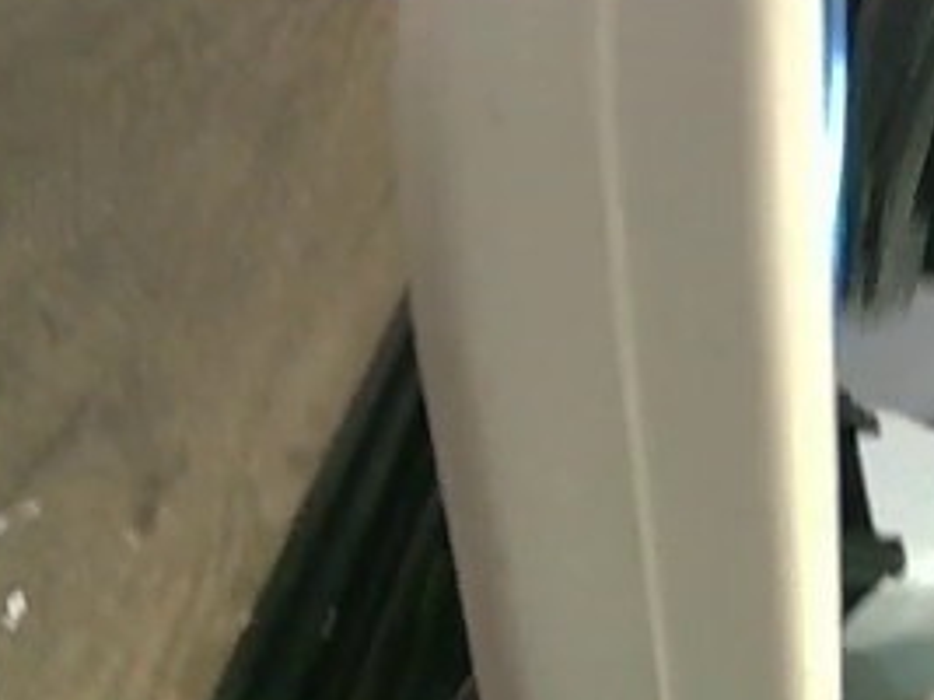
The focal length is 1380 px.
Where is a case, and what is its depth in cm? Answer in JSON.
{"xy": [624, 372], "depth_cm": 5.0}
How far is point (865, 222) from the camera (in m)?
0.131
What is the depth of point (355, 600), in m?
0.444
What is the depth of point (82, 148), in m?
0.427
